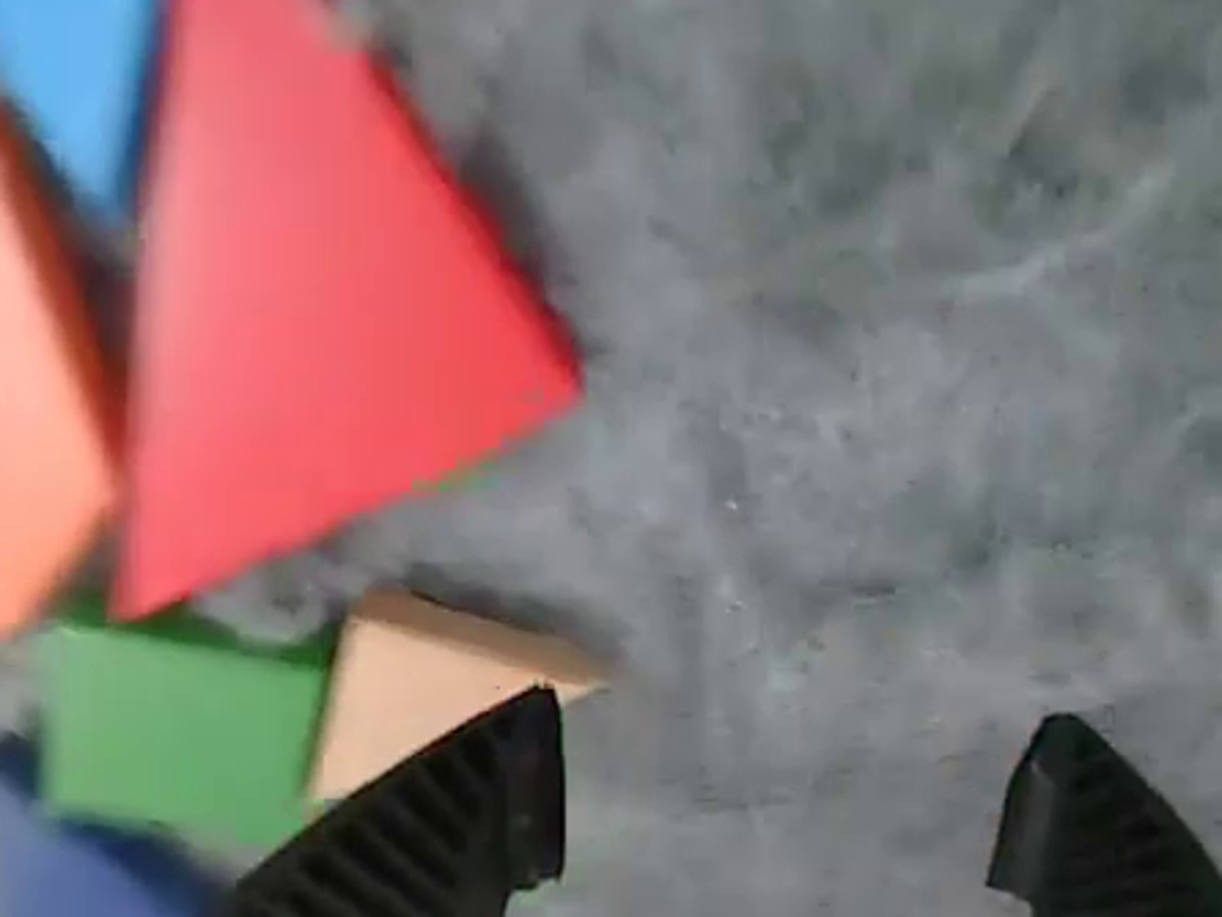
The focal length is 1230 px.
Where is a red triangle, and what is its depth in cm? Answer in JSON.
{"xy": [341, 336], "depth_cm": 14.3}
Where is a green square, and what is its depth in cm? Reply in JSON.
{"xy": [182, 728], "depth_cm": 17.4}
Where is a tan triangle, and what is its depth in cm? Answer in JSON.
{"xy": [421, 665], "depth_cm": 16.9}
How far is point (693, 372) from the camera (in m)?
0.151
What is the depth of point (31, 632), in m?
0.179
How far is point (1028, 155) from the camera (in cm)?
13.5
